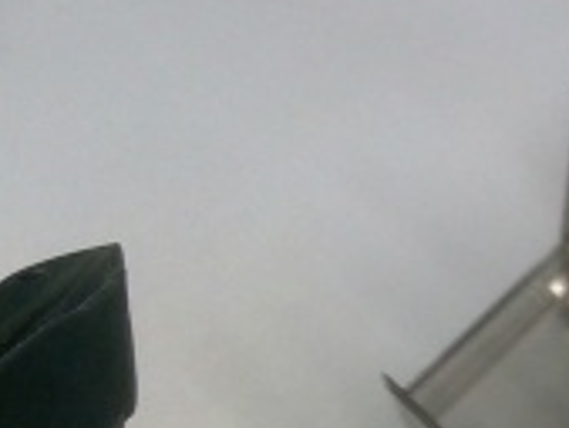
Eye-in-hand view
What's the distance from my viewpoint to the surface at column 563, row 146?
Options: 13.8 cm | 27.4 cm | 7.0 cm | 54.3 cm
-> 27.4 cm
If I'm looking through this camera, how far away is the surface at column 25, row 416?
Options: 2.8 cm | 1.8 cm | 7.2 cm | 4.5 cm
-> 7.2 cm
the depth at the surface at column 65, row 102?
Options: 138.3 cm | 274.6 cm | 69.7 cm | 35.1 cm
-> 35.1 cm
